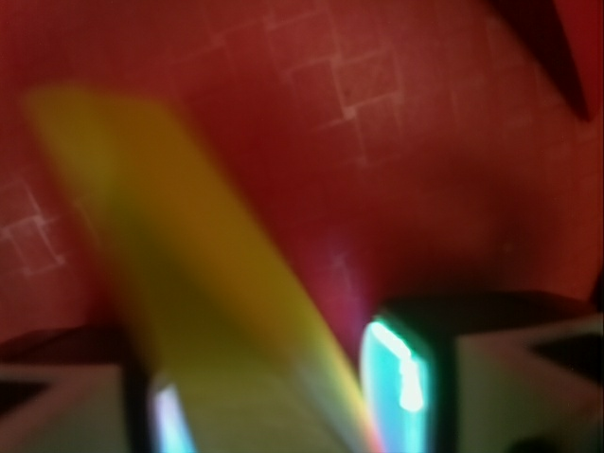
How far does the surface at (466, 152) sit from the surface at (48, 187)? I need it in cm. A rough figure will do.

about 7cm

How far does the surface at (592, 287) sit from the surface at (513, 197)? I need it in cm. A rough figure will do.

about 3cm

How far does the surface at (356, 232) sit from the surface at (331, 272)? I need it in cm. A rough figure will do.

about 1cm

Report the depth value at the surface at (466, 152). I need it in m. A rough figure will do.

about 0.05m

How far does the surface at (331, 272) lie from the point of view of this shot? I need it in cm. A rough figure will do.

about 6cm

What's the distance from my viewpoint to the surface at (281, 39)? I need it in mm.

about 47mm

